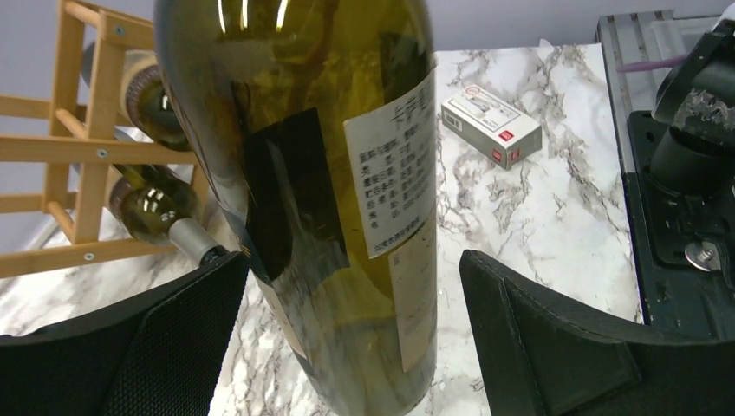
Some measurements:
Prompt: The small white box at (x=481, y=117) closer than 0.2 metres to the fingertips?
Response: No

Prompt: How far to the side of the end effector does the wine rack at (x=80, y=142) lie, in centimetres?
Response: The lateral offset of the wine rack at (x=80, y=142) from the gripper fingertips is 23.5 centimetres left.

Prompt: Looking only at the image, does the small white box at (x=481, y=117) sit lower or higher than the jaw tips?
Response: In the image, the small white box at (x=481, y=117) appears higher than the jaw tips.

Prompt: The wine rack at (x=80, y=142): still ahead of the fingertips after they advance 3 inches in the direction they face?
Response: Yes

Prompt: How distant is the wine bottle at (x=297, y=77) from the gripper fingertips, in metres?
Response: From the fingertips, the distance to the wine bottle at (x=297, y=77) comes to 0.083 metres.

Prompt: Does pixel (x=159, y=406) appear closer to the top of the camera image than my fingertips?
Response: No.

